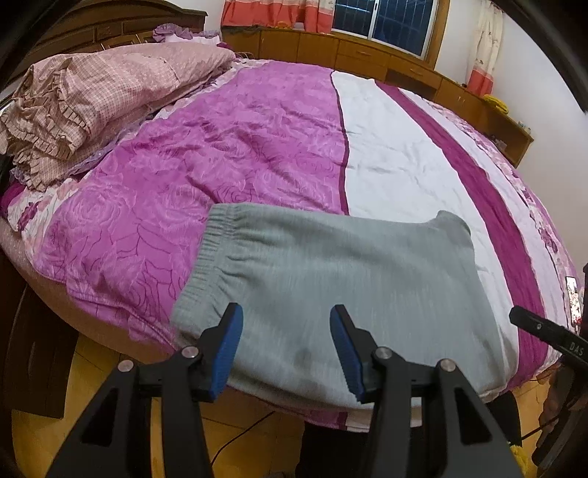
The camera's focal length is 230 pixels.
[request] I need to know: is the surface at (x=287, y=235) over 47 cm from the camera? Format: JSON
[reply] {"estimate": false}
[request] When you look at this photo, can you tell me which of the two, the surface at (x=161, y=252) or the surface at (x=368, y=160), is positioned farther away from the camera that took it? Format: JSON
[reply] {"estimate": "surface at (x=368, y=160)"}
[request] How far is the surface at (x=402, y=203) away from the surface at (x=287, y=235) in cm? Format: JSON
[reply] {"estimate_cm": 19.8}
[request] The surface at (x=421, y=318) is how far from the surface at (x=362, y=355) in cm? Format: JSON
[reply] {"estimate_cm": 13.4}
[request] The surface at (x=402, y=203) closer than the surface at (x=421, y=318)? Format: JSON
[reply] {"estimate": false}
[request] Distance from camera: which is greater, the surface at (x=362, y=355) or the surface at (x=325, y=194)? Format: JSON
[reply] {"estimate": "surface at (x=325, y=194)"}
